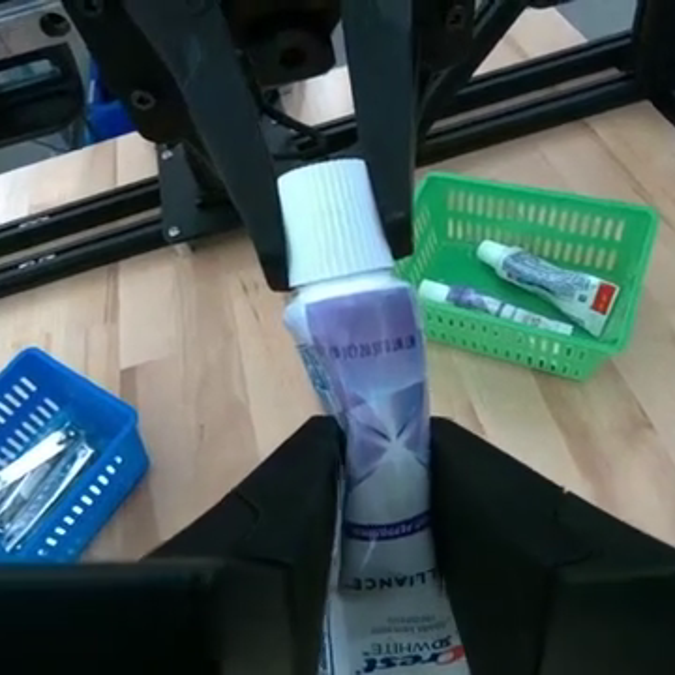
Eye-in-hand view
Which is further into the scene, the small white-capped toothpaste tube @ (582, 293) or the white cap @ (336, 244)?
That would be the small white-capped toothpaste tube.

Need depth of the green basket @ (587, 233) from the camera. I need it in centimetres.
Roughly 39.9 cm.

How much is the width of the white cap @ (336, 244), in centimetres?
That'd be about 1.4 cm.

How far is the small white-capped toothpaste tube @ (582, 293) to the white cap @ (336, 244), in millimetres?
Around 331 mm.

